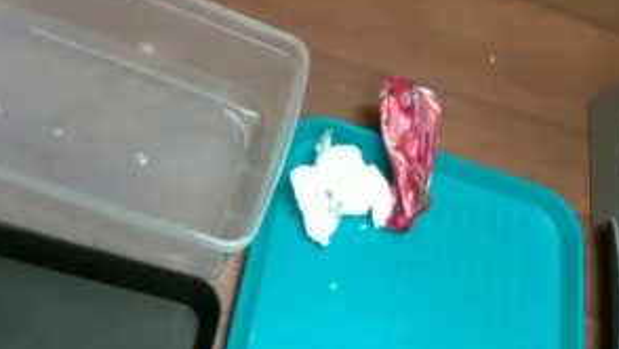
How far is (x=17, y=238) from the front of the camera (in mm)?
481

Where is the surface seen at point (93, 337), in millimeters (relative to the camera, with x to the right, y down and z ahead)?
(-153, 117, 485)

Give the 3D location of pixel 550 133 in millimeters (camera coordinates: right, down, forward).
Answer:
(249, -42, 703)

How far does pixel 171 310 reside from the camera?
0.508m

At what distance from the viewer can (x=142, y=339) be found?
1.618 ft

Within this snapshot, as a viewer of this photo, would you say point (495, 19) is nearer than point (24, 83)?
No

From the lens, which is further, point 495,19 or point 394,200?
point 495,19

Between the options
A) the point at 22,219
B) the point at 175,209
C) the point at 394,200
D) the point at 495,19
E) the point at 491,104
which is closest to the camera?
the point at 22,219

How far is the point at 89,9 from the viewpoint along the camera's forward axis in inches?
21.72

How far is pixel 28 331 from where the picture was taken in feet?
1.557

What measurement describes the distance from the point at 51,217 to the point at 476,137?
1.331 ft

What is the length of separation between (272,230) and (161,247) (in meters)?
0.127

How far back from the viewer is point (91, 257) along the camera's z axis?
0.488m

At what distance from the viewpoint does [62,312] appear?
486 millimetres

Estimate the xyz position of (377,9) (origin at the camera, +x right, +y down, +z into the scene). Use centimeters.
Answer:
(7.1, -16.8, 71.2)

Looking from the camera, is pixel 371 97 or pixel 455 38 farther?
pixel 455 38

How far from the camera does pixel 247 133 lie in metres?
0.593

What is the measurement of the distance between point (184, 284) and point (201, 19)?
7.83 inches

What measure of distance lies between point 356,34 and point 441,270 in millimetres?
252

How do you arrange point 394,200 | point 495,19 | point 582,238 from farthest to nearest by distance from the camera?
point 495,19, point 582,238, point 394,200

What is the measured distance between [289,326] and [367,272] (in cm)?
8.4

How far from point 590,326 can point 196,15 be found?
1.429ft

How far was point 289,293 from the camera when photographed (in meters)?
0.542
